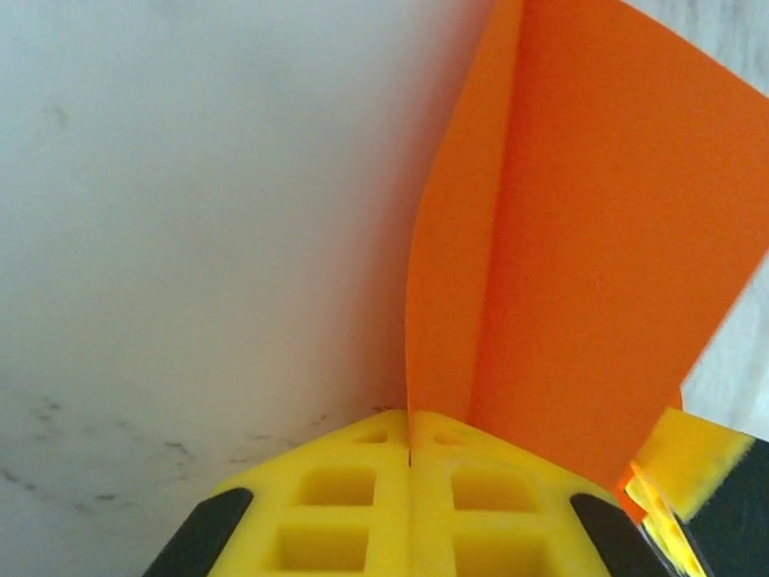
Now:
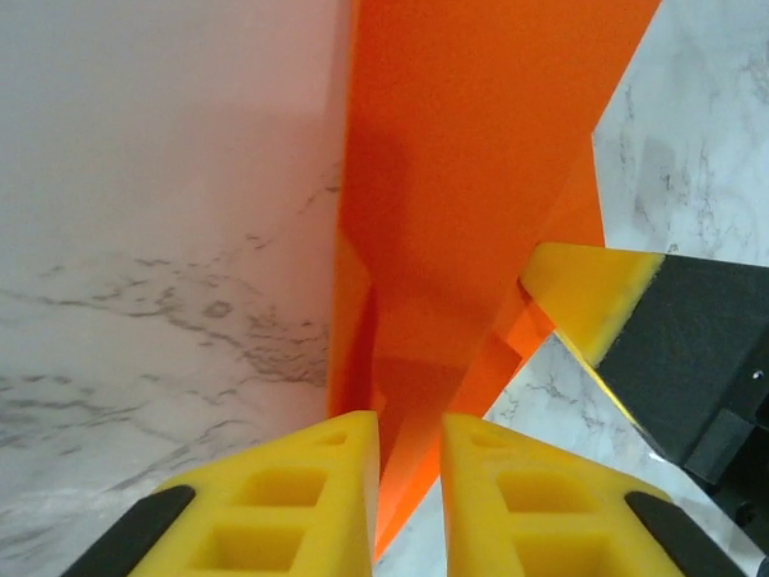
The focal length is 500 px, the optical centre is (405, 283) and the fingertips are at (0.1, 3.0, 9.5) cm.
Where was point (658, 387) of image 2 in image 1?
[735, 550]
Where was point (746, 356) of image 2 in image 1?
out of view
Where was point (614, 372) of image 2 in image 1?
[701, 530]
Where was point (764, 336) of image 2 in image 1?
out of view
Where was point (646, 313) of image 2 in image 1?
[734, 484]
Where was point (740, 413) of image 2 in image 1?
out of view
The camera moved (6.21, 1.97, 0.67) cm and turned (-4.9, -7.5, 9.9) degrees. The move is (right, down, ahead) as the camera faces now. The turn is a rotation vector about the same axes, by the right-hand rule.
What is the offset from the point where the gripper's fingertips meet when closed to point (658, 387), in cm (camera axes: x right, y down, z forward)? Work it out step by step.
Same point in image 1: (735, 550)
Lens distortion: small
Without the rotation = (735, 550) rotated by (4.9, 7.5, -9.9) degrees = (865, 453)
Disparity in x = 865 - 658 = 207 px
Pixels from centre = 865 - 405 = 460 px
Depth = (focal length * move right - pixels from centre * move ahead) / disparity = (500 * 6.21 - 460 * 0.67) / 207 = (3105 - 308.2) / 207 = 2796.8 / 207 = 13.5 cm
Right of the camera = (x - centre x) * depth / focal length = (658 - 405) * 13.5 / 500 = 6.8 cm
Down from the camera = (y - centre y) * depth / focal length = (387 - 283) * 13.5 / 500 = 2.8 cm
From the fingertips = (right, down, depth) - fingertips = (6.8, 2.8, 13.5) - (0.1, 3.0, 9.5) = (6.7, -0.2, 4.0) cm
Would closing now pinch that exact spot? no
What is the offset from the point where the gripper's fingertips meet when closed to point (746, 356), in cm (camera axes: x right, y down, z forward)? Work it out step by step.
Same point in image 1: out of view, so can't triangulate
Depth by eye ~ 12.6 cm
Right of the camera = (x - centre x) * depth / focal length = (746 - 405) * 12.6 / 500 = 8.6 cm
Down from the camera = (y - centre y) * depth / focal length = (356 - 283) * 12.6 / 500 = 1.8 cm
From the fingertips = (right, down, depth) - fingertips = (8.6, 1.8, 12.6) - (0.1, 3.0, 9.5) = (8.5, -1.2, 3.1) cm
Would closing now pinch that exact spot? no
